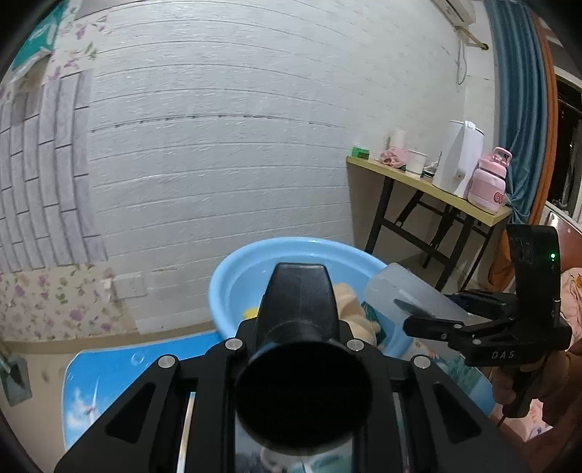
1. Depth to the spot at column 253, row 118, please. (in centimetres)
About 57.7cm from the camera.
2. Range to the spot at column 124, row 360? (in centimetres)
Close to 20.8cm.
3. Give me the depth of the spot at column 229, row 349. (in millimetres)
I'd estimate 79mm.
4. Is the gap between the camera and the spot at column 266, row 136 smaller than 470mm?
no
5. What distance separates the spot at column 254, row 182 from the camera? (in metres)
That's 0.682m.
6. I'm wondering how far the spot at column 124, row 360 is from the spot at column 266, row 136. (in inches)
About 25.8in.
